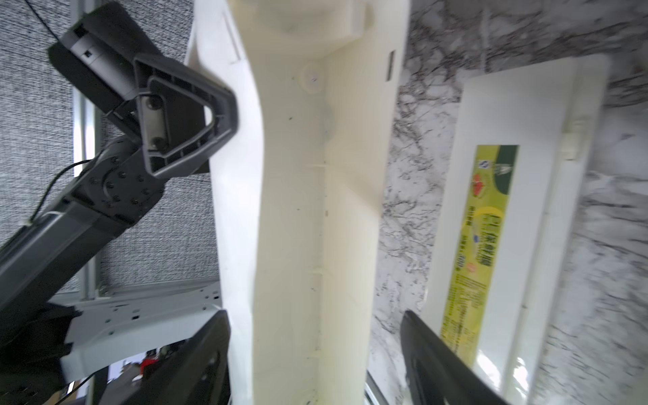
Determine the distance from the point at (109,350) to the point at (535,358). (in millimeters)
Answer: Around 461 millimeters.
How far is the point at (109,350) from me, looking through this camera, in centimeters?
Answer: Close to 28.6 centimeters.
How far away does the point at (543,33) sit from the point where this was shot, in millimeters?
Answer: Approximately 206 millimeters.
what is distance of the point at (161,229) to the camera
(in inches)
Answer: The depth is 22.7 inches.
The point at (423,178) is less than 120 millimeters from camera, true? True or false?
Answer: False.
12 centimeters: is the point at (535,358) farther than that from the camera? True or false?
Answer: True.
